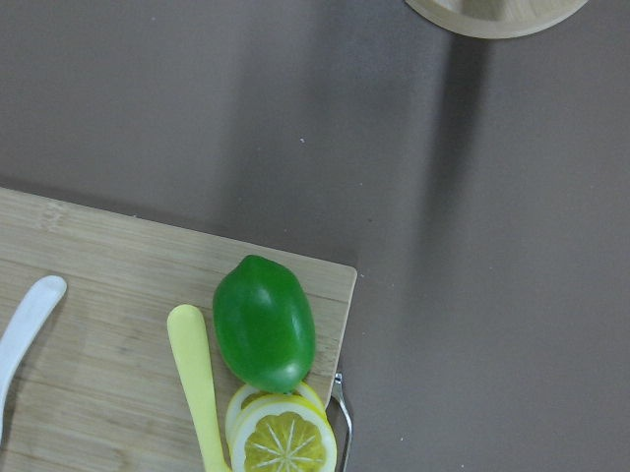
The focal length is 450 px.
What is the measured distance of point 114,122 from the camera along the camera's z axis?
29.2cm

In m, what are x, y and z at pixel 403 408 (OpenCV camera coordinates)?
(0.053, 0.106, 0.278)

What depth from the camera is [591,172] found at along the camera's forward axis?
27.7 centimetres

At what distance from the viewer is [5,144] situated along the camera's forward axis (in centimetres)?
29.6

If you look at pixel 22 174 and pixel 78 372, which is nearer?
pixel 78 372

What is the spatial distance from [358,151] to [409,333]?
0.383 ft

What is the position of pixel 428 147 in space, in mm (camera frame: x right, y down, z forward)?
(70, -54, 282)

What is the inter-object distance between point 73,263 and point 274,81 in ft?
0.547

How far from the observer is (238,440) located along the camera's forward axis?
0.823ft

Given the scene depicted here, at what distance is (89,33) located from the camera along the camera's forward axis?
0.968ft

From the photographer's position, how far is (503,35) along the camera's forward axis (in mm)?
278

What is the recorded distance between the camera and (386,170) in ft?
0.928

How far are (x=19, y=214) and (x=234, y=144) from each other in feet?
0.455

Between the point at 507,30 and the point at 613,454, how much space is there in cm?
26.4

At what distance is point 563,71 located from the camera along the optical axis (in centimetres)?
27.9

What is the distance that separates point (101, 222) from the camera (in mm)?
276

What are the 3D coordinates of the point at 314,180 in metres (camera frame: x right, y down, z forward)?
(-0.001, -0.034, 0.285)

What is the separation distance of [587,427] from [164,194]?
0.969 ft

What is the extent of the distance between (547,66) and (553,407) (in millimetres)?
208
